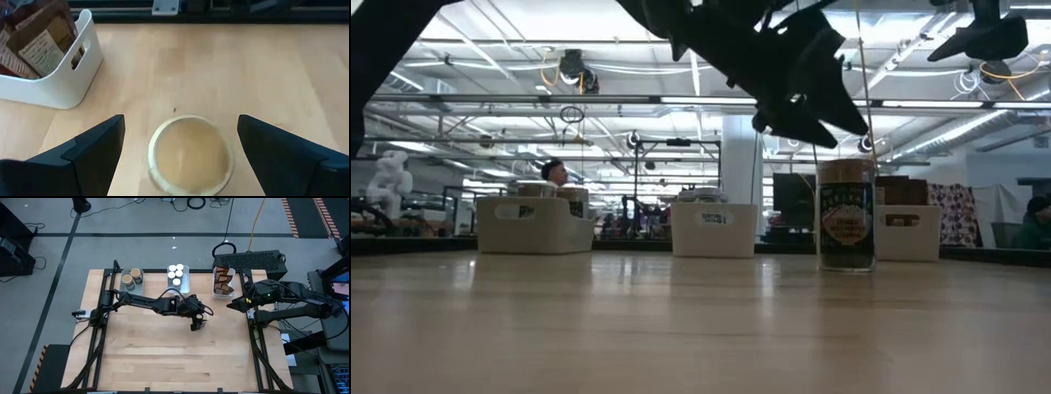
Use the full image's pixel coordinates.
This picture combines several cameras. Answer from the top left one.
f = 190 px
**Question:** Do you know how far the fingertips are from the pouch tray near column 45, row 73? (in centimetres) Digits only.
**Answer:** 19.6

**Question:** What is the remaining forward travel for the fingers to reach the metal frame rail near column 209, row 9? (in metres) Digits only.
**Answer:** 0.298

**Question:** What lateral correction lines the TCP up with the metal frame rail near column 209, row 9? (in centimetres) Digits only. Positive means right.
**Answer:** 7.7

